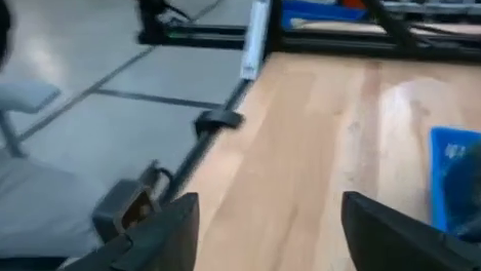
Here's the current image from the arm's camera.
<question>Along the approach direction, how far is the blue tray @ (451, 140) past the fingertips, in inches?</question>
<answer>Roughly 6.9 in</answer>
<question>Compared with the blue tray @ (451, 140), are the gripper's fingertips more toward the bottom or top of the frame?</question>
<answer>Bottom</answer>
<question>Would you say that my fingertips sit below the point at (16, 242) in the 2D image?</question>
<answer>No</answer>
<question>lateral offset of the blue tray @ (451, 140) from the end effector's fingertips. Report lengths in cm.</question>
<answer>17.6 cm right</answer>
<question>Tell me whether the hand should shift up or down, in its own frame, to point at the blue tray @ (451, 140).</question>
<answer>Down</answer>
